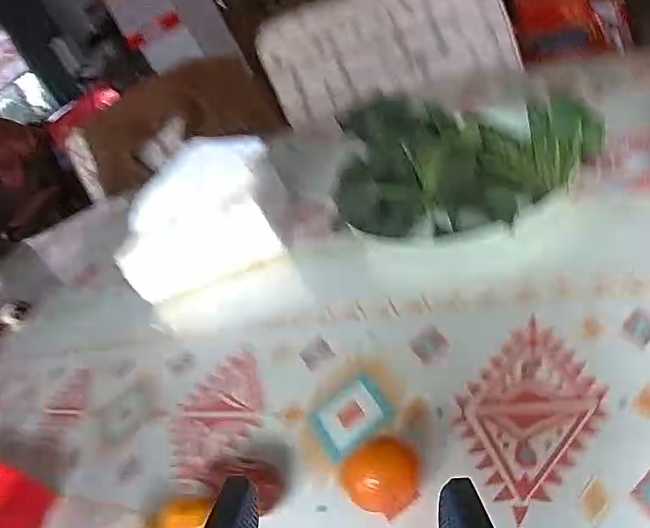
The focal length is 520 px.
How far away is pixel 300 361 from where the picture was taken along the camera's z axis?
0.308 meters

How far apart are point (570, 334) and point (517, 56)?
0.657 m

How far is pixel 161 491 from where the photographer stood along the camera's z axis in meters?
0.272

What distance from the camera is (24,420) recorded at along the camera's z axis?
413mm

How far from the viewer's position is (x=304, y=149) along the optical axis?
0.585 metres

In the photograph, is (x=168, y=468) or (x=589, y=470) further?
(x=168, y=468)

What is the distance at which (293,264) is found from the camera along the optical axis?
0.397m

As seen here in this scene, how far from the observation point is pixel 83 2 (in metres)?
5.616

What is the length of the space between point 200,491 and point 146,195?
0.281 m

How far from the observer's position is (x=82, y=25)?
5.801 metres

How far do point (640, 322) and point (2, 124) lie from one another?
3.958 metres

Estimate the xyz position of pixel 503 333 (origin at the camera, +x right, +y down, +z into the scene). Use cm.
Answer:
(9.2, 3.4, 25.6)

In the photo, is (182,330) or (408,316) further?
(182,330)

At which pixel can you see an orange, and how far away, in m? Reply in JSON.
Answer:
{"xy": [379, 473], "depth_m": 0.191}

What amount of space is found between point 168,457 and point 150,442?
1.03 inches

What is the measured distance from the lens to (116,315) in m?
0.476

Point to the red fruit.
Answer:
[261, 477]

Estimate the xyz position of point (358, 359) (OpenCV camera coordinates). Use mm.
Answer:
(19, 53, 288)

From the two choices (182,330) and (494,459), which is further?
(182,330)
